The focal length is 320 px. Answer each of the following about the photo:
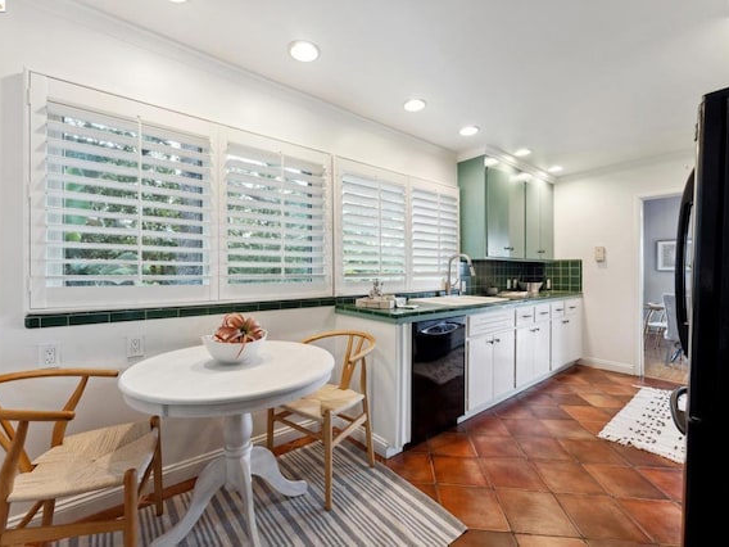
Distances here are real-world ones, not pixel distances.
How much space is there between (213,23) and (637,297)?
478 centimetres

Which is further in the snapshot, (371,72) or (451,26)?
(371,72)

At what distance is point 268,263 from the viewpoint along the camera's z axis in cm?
221

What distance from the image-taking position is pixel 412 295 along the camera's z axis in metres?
3.15

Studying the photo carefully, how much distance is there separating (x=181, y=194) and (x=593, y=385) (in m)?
4.21

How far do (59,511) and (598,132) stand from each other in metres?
4.63

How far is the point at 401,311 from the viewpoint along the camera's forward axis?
2.24 meters

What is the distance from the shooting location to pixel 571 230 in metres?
4.35

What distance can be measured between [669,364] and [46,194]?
20.7 ft

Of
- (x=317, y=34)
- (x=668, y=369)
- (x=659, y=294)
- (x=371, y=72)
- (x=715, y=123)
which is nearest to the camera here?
(x=715, y=123)

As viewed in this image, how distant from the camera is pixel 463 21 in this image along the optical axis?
169 cm

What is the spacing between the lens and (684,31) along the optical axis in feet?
5.67

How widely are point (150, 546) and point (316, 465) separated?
0.90 meters

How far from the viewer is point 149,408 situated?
1.13m

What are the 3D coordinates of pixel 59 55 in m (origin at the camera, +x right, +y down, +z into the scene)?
(-1.48, -1.05, 1.56)

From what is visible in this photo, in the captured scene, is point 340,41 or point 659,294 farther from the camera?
point 659,294

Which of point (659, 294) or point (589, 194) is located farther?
point (659, 294)

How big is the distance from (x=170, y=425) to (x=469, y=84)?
2.90 m

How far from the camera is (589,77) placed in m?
2.16

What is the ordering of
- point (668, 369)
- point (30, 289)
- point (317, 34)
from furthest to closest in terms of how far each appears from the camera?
point (668, 369) → point (317, 34) → point (30, 289)

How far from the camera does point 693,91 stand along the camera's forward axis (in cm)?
231

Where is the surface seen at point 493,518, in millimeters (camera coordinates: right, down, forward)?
(646, 1223, 1627)

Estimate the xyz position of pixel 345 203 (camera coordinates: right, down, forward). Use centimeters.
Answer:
(-15, -57, 262)
